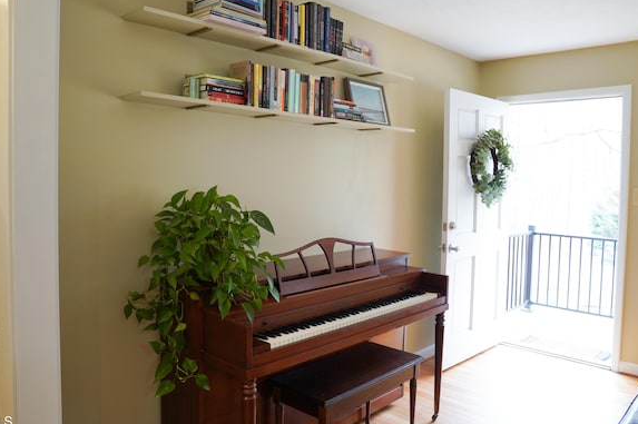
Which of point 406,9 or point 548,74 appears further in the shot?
point 548,74

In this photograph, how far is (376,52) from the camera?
3.36 meters

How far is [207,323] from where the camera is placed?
2080 millimetres

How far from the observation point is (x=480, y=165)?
147 inches

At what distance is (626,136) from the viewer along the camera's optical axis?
367 centimetres

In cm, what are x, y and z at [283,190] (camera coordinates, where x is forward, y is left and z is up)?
(278, 20, 12)

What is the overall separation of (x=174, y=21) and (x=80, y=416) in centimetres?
167

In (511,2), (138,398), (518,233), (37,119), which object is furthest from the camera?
(518,233)

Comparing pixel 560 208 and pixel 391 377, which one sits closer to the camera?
pixel 391 377

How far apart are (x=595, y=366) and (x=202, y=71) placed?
3606mm

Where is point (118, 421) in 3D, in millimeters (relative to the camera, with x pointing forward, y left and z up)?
(2176, 857, -895)

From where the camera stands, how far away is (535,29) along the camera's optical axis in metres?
3.40

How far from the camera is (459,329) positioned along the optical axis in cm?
380

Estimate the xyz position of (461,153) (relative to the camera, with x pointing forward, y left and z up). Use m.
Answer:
(3.73, -1.07, 0.44)

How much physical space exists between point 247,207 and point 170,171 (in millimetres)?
471

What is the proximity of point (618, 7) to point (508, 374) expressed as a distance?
2551 mm

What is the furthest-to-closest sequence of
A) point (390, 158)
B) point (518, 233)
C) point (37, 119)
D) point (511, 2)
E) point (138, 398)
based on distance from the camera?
point (518, 233) → point (390, 158) → point (511, 2) → point (138, 398) → point (37, 119)

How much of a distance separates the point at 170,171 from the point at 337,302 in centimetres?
101

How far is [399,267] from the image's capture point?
2999 mm

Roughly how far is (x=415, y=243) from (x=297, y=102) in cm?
173

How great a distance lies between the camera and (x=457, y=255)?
146 inches

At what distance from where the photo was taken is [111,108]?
208 centimetres

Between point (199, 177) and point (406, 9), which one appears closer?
point (199, 177)
